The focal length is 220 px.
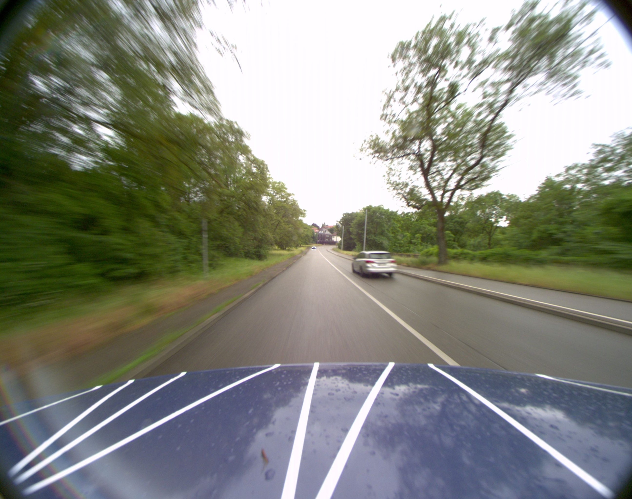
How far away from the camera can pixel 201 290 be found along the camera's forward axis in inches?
273

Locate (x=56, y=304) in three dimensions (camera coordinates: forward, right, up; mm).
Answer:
(4751, -5587, -1118)

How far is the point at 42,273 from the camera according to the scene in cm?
470

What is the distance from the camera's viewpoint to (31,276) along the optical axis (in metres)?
4.61

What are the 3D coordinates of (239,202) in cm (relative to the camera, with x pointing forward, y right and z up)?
(1273, -447, 286)

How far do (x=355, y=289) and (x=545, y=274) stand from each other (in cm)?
778

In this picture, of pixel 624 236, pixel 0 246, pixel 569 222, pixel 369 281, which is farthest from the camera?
pixel 569 222

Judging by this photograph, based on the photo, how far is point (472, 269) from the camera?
13013 millimetres

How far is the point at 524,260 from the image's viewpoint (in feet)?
46.1

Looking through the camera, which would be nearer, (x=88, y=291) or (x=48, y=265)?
(x=48, y=265)

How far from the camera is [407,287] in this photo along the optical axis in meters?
9.63

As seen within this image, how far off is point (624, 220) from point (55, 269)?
24.3m

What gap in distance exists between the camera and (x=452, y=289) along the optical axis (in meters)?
8.46

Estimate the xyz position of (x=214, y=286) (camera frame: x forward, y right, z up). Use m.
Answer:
(7.96, -3.68, -1.23)

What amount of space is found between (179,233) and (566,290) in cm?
1641

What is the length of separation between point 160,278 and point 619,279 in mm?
17065

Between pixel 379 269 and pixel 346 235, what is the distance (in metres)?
69.7

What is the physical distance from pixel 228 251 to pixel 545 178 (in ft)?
142

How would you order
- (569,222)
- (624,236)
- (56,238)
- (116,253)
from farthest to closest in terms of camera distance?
(569,222)
(624,236)
(116,253)
(56,238)

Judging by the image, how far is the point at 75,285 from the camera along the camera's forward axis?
5387 mm

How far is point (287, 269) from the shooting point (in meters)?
17.4
